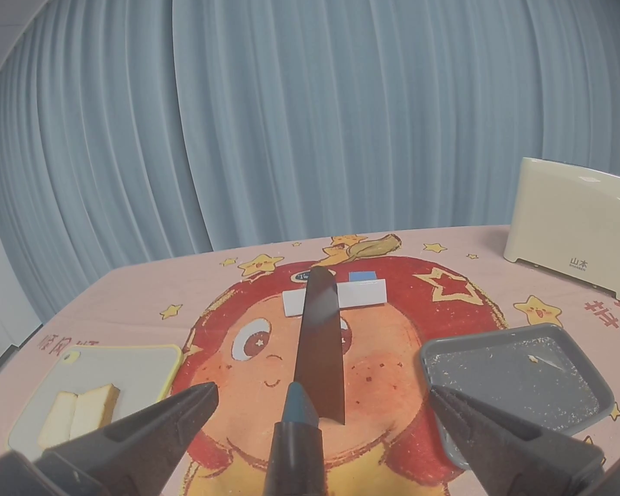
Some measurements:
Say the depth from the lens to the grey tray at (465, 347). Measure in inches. 6.0 inches
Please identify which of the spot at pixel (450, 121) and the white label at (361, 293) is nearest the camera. the white label at (361, 293)
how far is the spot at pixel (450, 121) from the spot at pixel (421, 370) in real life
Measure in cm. 99.0 centimeters
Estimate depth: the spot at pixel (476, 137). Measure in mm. 759 millimeters
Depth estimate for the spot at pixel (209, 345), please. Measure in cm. 22.1 centimeters
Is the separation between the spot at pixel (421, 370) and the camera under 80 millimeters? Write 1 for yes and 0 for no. 0
